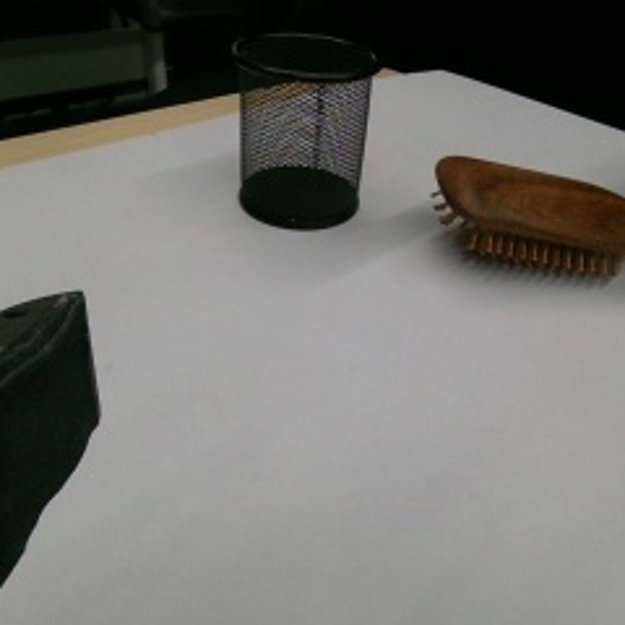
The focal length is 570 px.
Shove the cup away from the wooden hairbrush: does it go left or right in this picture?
left
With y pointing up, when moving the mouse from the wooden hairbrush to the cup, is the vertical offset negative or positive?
positive
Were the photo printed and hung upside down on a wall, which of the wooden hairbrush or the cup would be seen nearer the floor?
the cup
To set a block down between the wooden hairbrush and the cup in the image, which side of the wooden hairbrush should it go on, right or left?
left
